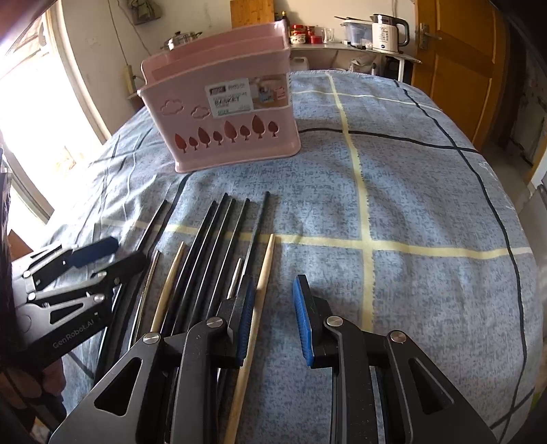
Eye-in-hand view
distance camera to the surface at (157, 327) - 5 in
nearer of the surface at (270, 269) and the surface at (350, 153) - the surface at (270, 269)
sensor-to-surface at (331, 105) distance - 10 in
